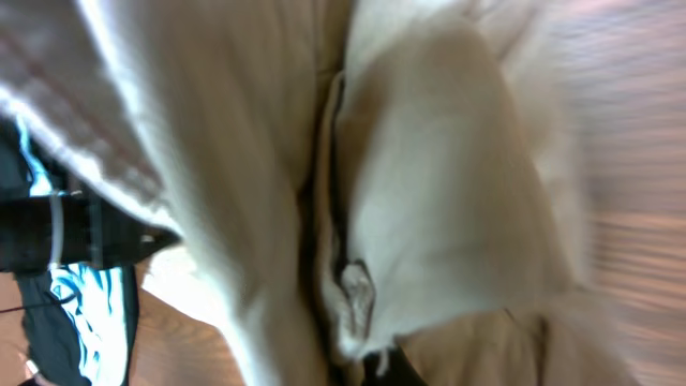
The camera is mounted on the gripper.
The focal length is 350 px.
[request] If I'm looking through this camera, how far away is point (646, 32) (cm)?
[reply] about 17.4 cm
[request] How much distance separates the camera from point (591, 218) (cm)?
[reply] about 20.1 cm
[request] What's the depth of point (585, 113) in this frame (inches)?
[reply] about 7.6 in
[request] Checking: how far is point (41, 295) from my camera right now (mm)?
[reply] about 538 mm
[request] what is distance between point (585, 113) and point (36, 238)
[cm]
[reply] about 36.8 cm
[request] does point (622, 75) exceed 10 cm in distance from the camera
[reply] yes
